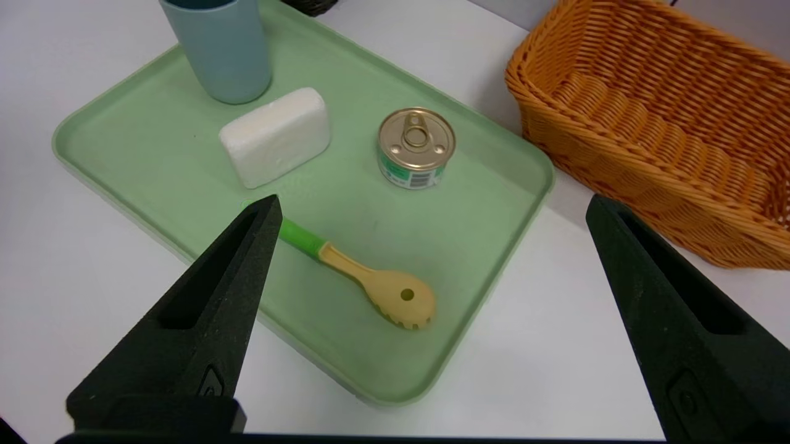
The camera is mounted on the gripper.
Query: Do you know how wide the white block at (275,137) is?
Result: Something like 8.3 centimetres.
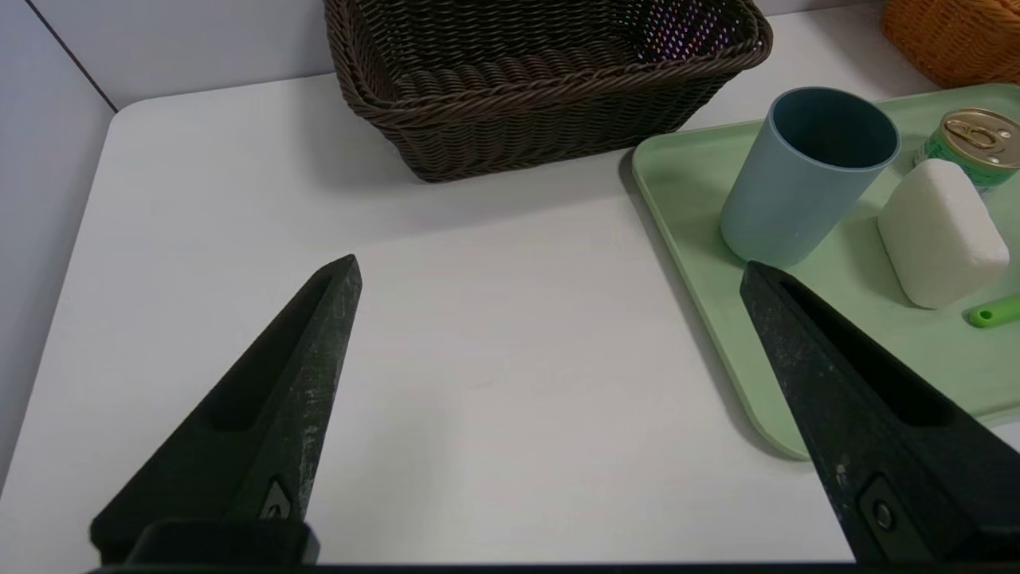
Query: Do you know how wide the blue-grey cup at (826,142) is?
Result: Something like 7.0 centimetres.
